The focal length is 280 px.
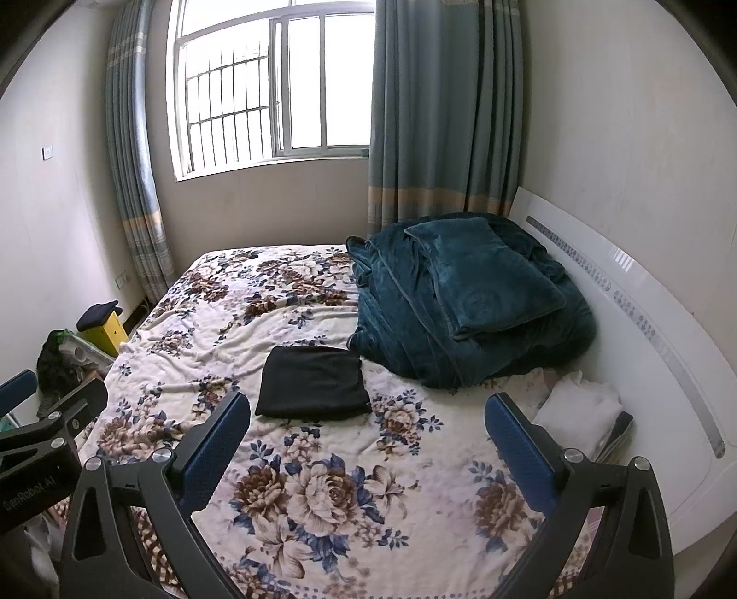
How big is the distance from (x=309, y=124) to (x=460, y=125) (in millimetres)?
906

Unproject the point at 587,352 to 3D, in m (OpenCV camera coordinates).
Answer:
(0.830, 0.127, 0.800)

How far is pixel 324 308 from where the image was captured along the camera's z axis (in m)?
1.12

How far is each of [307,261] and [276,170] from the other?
0.65 m

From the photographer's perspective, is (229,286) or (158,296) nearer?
(229,286)

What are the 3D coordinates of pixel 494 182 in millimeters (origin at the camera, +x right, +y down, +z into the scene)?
(768, -787, 1385)

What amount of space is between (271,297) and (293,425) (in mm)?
617

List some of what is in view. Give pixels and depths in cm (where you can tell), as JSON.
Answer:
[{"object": "white headboard", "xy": [645, 318]}, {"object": "white pillow", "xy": [581, 406], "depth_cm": 61.3}]

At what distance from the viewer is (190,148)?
152.9 cm

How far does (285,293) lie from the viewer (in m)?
1.19

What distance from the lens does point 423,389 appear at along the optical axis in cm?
83.5

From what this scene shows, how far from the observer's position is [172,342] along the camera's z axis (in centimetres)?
95.1

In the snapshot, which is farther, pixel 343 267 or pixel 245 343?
pixel 343 267

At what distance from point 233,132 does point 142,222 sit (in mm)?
929

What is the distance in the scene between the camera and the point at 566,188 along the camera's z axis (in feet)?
3.05

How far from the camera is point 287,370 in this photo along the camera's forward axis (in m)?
0.84

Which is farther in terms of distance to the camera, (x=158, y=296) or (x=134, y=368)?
(x=158, y=296)

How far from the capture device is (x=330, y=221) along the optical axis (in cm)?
169.6
